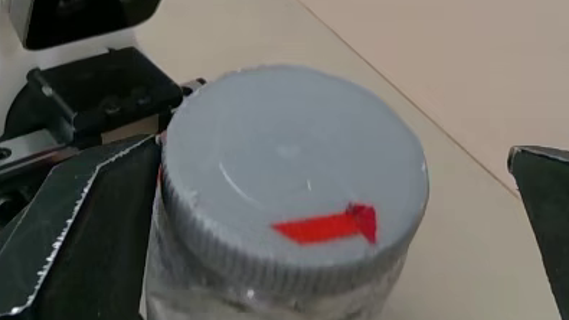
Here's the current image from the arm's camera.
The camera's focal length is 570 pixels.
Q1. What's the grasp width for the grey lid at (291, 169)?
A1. Around 4.3 centimeters across.

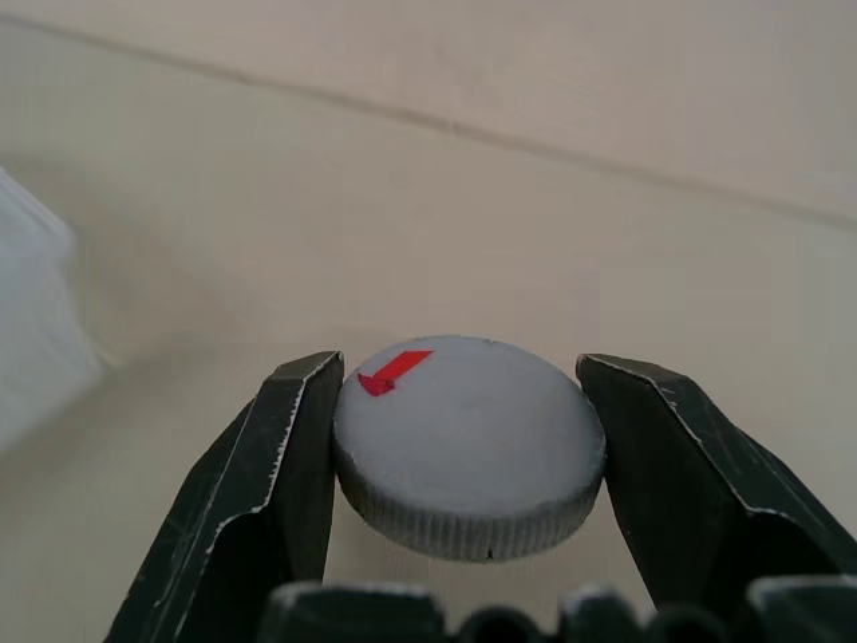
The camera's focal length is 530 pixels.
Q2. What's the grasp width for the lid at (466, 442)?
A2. Around 4.3 centimeters across.

